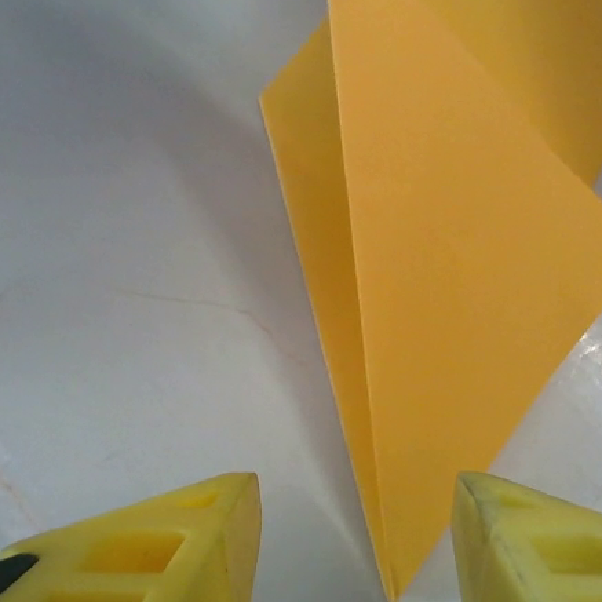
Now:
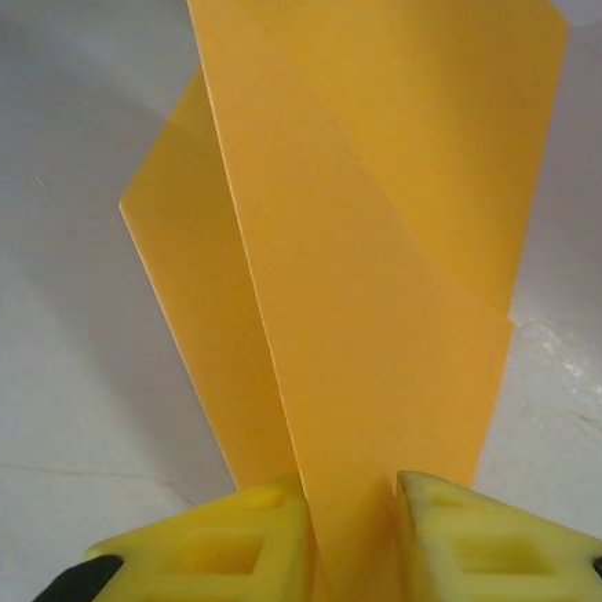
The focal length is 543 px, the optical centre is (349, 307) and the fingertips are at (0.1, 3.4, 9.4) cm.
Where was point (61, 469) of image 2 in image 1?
[166, 296]
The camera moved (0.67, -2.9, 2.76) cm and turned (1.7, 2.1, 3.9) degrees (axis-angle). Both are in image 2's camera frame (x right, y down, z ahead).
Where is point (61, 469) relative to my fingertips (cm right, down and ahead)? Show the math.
In image 1: (166, 296)
Lens distortion: small
Without the rotation = (166, 296) rotated by (-1.7, -2.1, -3.9) degrees = (144, 325)
Shift in y = 325 − 469 = -144 px
Pixels from centre = 325 − 307 = 18 px
Depth = (focal length × move down − pixels from centre × move ahead) ÷ shift = (543 × (-2.9) − 18 × 2.76) ÷ (-144) = (-1574.7 − 49.68) ÷ (-144) = -1624.38 ÷ (-144) = 11.3 cm
Right of the camera = (x − centre x) × depth ÷ focal length = (61 − 349) × 11.3 ÷ 543 = -6.0 cm
Down from the camera = (y − centre y) × depth ÷ focal length = (469 − 307) × 11.3 ÷ 543 = 3.4 cm
Offset = (right, down, depth) − fingertips = (-6.0, 3.4, 11.3) − (0.1, 3.4, 9.4) = (-6.1, 0.0, 1.9) cm
Between the fingers? no
